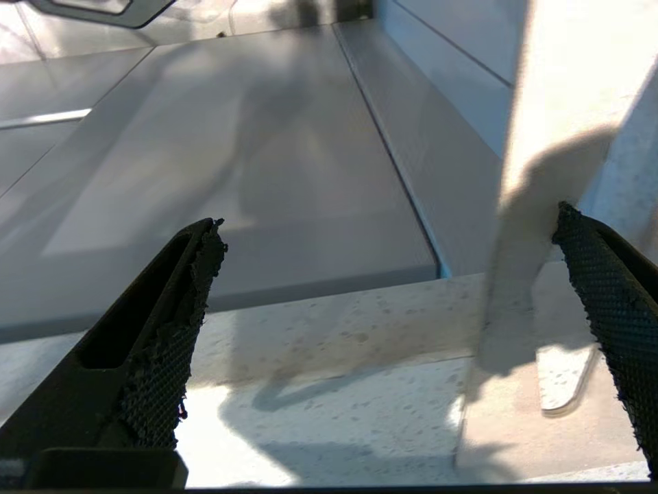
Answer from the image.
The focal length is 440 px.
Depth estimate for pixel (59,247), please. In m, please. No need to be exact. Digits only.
0.28
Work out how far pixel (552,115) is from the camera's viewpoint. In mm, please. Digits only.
104
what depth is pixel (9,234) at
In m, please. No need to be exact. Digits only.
0.30
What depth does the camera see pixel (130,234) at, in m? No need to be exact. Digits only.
0.29
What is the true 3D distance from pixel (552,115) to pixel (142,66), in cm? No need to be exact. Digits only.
67
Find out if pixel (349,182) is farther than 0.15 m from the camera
yes
